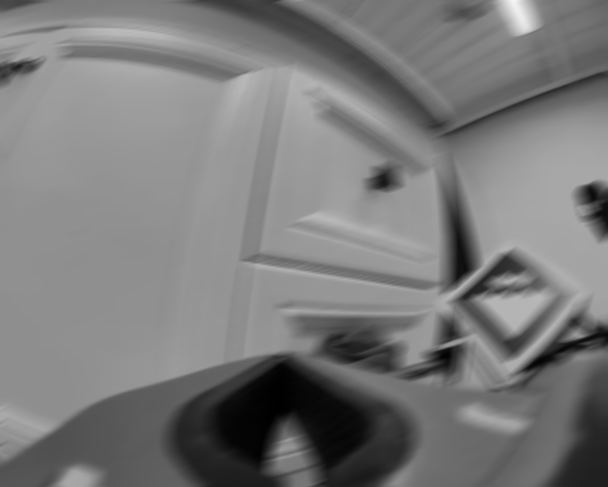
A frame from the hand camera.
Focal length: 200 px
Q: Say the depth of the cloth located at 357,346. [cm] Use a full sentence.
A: The cloth located at 357,346 appears at a camera distance of 16.1cm.
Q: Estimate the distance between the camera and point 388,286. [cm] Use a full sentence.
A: The photo places point 388,286 at a depth of 22.5cm.
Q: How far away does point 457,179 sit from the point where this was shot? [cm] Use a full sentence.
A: In camera coordinates, point 457,179 has a depth of 180.6cm.
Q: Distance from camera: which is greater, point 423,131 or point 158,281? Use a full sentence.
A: Of the pair point 423,131 and point 158,281, the one farther out is point 423,131.
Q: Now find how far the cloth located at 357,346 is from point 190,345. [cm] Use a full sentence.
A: Taking depth into account, point 190,345 and the cloth located at 357,346 are 13.7cm apart.
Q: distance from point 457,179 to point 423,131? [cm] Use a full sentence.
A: A string stretched from point 457,179 to point 423,131 would measure 204.2cm.
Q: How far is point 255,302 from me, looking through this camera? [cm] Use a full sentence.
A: Point 255,302 is at a depth of 14.5cm.
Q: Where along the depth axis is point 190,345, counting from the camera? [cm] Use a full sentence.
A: From where the picture was taken, point 190,345 is about 12.0cm away.
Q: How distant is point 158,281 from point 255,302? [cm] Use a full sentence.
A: The direct distance between point 255,302 and point 158,281 works out to 7.4cm.
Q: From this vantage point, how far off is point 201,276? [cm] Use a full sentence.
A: The distance from the camera to point 201,276 is 13.1cm.
